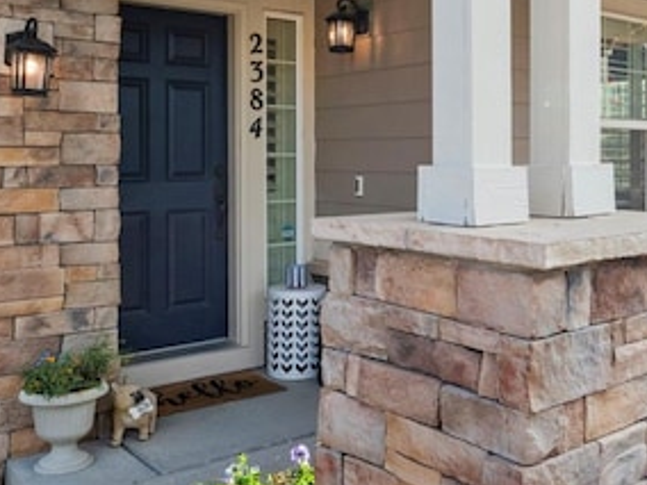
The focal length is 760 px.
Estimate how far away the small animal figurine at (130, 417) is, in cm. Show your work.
Edges: (119, 382), (119, 446)
Actual size ≈ 27.2 cm
Apparent size = 446 - 382 = 64 px
Distance = focal length × actual size / apparent size = 760 × 27.2 / 64 = 323.0 cm
